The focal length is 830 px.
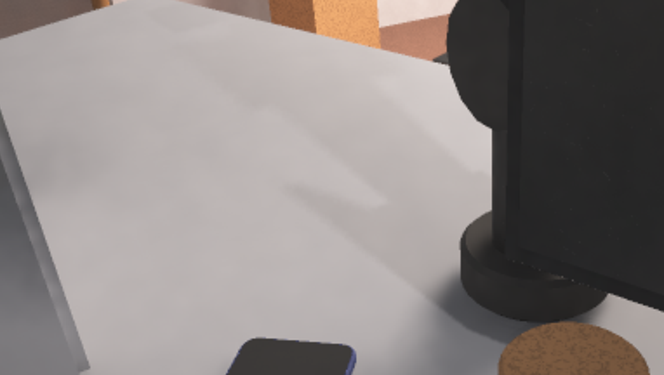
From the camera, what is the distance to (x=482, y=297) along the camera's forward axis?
555mm

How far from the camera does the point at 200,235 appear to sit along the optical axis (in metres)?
0.686

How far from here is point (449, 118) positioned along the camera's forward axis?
839mm

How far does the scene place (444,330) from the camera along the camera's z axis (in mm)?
546

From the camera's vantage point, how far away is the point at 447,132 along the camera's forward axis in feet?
2.661

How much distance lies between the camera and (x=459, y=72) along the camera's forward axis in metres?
0.514
